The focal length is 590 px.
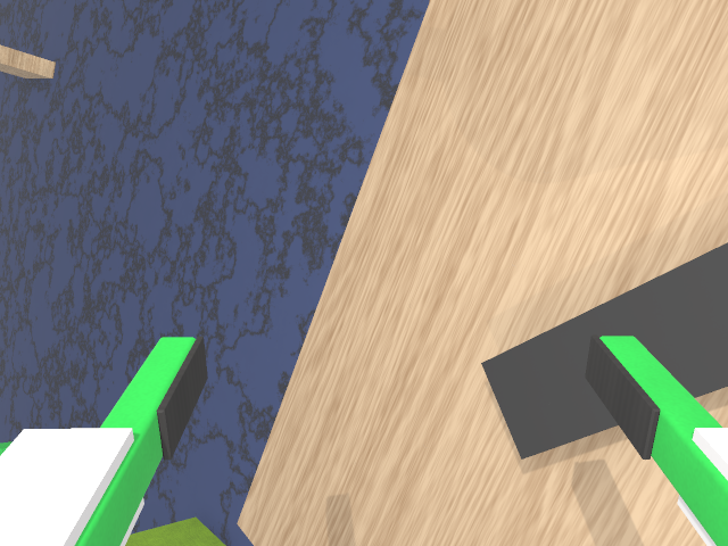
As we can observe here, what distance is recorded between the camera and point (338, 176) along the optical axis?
4.967 ft

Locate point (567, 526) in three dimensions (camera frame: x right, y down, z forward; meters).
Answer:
(0.101, 0.127, 0.299)

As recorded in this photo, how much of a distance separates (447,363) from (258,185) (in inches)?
57.32

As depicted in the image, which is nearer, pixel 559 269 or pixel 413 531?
pixel 559 269

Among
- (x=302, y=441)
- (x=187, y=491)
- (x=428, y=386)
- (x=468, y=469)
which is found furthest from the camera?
(x=187, y=491)

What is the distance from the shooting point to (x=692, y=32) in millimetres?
277

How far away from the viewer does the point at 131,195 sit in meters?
2.24

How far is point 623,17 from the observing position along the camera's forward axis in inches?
11.72

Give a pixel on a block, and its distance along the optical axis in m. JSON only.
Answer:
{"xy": [684, 324], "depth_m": 0.238}

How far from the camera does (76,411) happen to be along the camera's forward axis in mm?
2429

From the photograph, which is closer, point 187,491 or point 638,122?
point 638,122

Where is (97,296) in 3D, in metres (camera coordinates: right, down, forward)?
(-1.082, 0.094, 2.376)

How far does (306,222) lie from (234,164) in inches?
15.41

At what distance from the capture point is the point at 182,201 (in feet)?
6.56

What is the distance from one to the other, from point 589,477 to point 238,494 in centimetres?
157.1

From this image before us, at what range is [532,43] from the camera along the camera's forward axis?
0.33m

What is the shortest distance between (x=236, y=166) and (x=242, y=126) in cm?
12.2

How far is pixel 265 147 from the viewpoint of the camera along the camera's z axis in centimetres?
172.0
